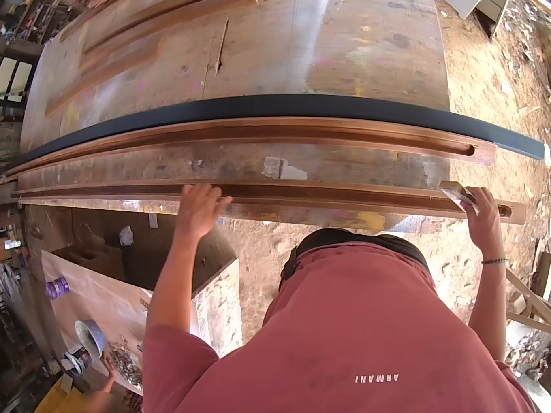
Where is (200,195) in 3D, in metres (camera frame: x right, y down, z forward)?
(-0.175, -0.026, 0.566)

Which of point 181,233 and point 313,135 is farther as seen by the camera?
point 313,135

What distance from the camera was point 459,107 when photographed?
110.1 cm

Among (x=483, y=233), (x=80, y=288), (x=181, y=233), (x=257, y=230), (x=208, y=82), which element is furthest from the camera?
(x=257, y=230)

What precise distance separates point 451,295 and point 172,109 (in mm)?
1818

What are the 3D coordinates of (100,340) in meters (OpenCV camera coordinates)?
(-0.979, 0.679, 0.947)

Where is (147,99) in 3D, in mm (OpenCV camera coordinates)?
(-433, -359, 698)

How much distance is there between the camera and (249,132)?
0.628 m

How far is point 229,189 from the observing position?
0.625m

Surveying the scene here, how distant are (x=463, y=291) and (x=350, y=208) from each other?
4.342 feet

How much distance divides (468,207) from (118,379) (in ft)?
5.804

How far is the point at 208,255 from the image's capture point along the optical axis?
1.575m

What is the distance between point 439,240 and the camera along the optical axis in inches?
47.70

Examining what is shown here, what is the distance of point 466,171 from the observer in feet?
3.729

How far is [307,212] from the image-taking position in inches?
24.34

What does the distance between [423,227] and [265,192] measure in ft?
1.352

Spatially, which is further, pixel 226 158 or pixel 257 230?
pixel 257 230

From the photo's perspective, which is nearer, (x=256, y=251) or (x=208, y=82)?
(x=208, y=82)

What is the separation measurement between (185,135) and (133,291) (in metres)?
0.757

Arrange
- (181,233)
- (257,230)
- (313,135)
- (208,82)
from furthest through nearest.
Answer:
(257,230), (208,82), (313,135), (181,233)

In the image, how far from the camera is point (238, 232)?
5.080 ft

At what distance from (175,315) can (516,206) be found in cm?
87.8

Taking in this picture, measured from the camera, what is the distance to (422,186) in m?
0.546
